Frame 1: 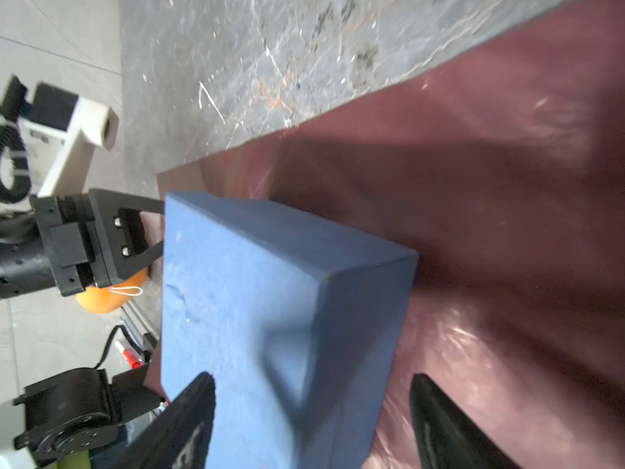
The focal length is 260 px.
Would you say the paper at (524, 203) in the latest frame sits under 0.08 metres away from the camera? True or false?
false
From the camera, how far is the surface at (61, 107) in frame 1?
0.201 metres
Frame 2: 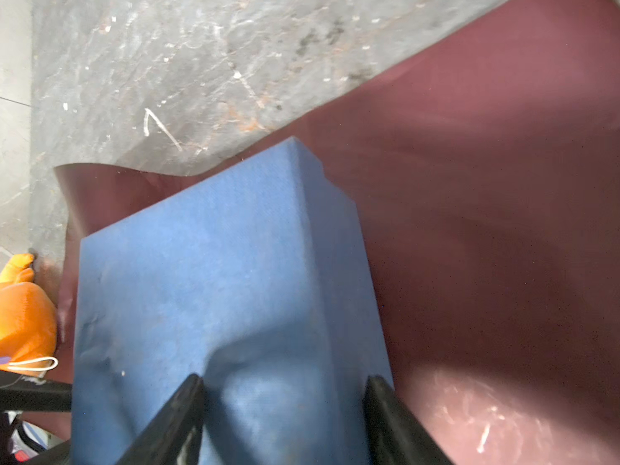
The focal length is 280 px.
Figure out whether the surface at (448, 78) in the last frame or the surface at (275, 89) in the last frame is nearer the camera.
the surface at (448, 78) in the last frame
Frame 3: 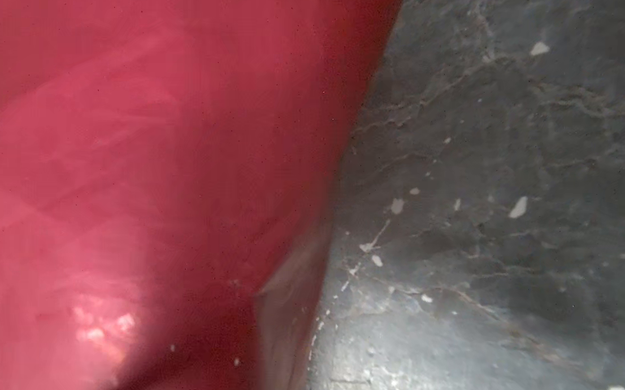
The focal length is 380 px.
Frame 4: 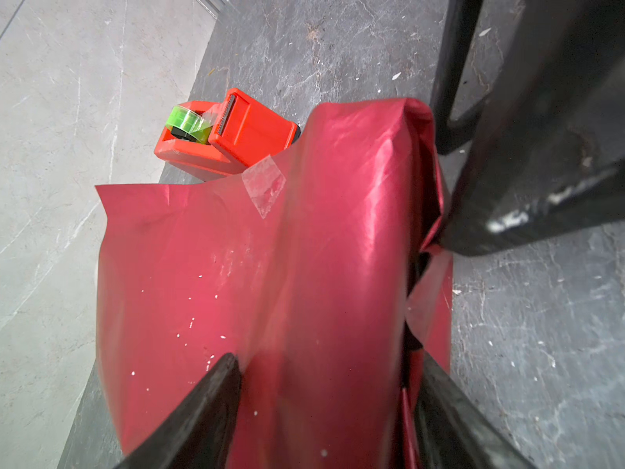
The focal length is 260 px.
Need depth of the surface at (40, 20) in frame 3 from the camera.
0.075 metres
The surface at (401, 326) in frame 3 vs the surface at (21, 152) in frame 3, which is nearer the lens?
the surface at (21, 152) in frame 3
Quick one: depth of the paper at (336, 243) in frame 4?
0.074 metres
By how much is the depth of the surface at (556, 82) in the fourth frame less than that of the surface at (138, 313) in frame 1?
0.478 metres
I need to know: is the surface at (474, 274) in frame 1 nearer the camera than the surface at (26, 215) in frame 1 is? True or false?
true
